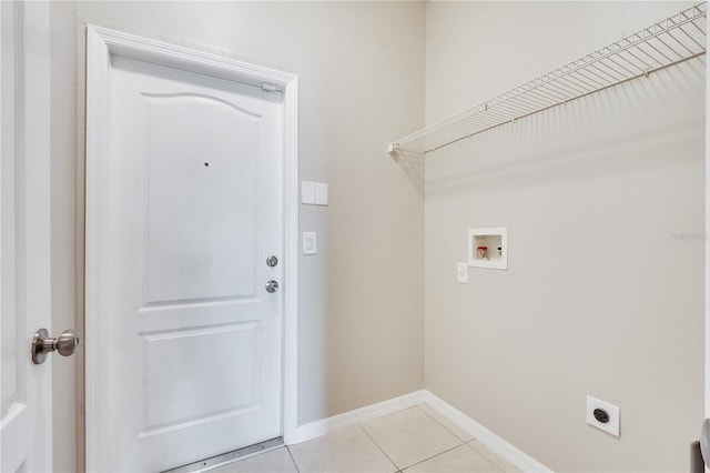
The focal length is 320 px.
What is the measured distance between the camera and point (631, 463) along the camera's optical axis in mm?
1170

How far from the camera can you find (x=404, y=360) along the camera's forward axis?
6.87ft

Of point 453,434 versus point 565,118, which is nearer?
point 565,118

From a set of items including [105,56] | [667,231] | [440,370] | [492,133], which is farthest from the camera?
[440,370]

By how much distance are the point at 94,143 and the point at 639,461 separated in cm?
244

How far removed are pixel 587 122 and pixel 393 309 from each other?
139cm

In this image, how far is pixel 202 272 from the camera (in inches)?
62.0

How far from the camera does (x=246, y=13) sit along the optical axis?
1612 mm

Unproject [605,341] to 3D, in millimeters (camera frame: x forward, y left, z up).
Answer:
(1241, -984, -413)

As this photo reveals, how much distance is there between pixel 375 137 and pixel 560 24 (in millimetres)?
1025

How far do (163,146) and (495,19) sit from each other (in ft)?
5.95

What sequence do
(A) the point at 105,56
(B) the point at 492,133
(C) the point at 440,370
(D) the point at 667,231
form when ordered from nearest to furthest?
(D) the point at 667,231, (A) the point at 105,56, (B) the point at 492,133, (C) the point at 440,370

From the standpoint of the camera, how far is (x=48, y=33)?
0.69 meters

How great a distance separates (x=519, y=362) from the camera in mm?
1550

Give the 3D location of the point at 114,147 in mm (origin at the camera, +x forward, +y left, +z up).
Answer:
(1410, 1074, 399)

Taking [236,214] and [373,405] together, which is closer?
[236,214]

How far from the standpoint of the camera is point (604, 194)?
4.07 ft

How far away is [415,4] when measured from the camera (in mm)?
2109

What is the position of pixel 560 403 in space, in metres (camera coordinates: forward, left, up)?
(1.38, -0.90, -0.73)

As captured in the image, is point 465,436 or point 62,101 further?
point 465,436

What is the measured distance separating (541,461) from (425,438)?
0.57 metres

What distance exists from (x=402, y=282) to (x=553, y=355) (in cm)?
91

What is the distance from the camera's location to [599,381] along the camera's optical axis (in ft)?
4.12
